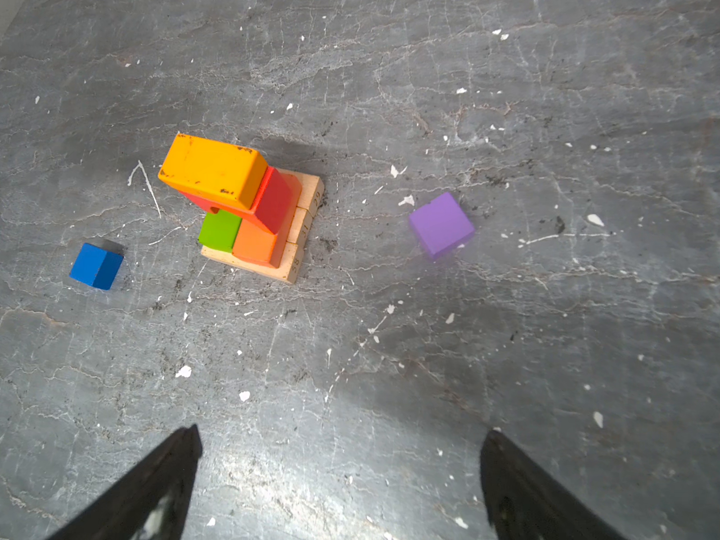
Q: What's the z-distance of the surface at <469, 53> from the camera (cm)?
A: Maybe 23.7cm.
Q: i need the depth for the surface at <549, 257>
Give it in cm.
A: Close to 19.0cm.
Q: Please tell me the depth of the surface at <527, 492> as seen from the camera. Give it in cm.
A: Close to 7.3cm.
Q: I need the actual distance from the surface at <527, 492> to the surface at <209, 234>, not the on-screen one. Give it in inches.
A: I get 8.2in.
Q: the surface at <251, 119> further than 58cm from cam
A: no
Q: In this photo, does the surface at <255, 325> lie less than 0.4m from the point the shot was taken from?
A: yes
